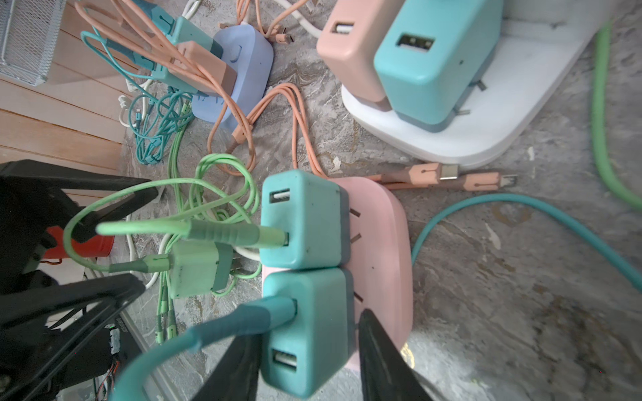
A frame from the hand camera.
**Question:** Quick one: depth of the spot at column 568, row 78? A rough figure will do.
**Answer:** about 107 mm

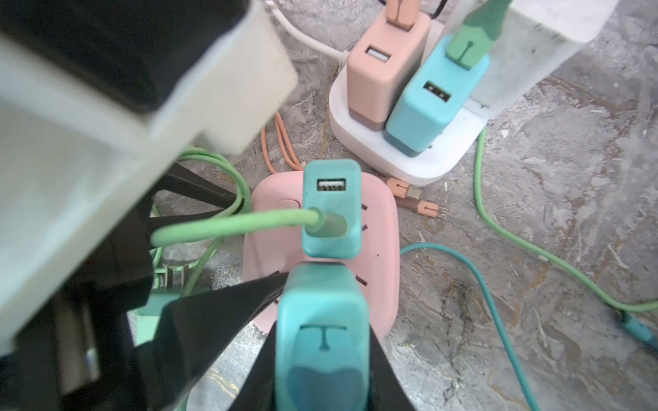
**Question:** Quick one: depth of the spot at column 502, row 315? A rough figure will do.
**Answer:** about 155 mm

